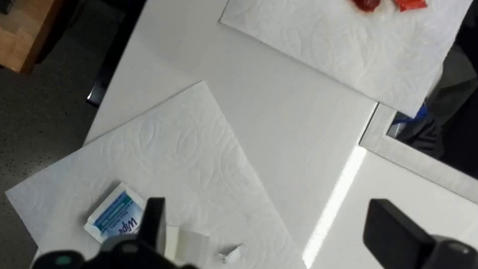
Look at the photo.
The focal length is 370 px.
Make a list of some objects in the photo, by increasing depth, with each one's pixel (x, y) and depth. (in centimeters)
- blue white wipe packet: [120, 213]; 29.4 cm
- torn white paper scrap: [233, 255]; 30.9 cm

